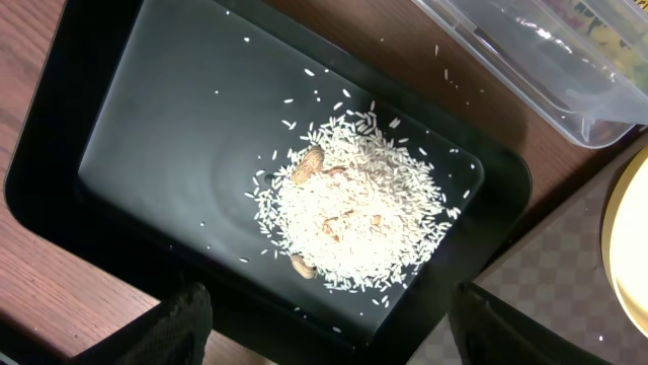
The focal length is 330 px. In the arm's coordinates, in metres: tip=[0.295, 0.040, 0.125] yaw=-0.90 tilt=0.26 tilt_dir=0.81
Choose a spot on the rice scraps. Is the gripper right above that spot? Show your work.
Rice scraps: pixel (348, 219)
Spot straight below the gripper: (332, 197)
Error right in the image: about 0.012 m
Error up in the image: about -0.014 m
Image right, in the arm's axes = (cos(yaw), sin(yaw)) = (cos(-0.90), sin(-0.90)) = (0.622, -0.783)
Image up, in the arm's axes = (-sin(yaw), cos(yaw)) = (0.783, 0.622)
Move = error right * image right + error up * image up = 0.012 * (0.622, -0.783) + (-0.014) * (0.783, 0.622) = (-0.003, -0.018) m
Goal = tip + move = (0.295, 0.040) + (-0.003, -0.018) = (0.292, 0.022) m
Distance to move = sqrt((-0.003)^2 + (-0.018)^2) = 0.018 m
Lined up (within 0.02 m)? 0.018 < 0.02, so yes
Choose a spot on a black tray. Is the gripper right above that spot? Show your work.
Black tray: pixel (133, 121)
Spot straight below the gripper: (332, 197)
Error right in the image: about -0.137 m
Error up in the image: about 0.049 m
Image right, in the arm's axes = (cos(yaw), sin(yaw)) = (cos(-0.90), sin(-0.90)) = (0.622, -0.783)
Image up, in the arm's axes = (-sin(yaw), cos(yaw)) = (0.783, 0.622)
Move = error right * image right + error up * image up = -0.137 * (0.622, -0.783) + 0.049 * (0.783, 0.622) = (-0.047, 0.138) m
Goal = tip + move = (0.295, 0.040) + (-0.047, 0.138) = (0.248, 0.178) m
Distance to move = sqrt((-0.047)^2 + 0.138^2) = 0.146 m
Lined up (within 0.02 m)? 0.146 >= 0.02, so no
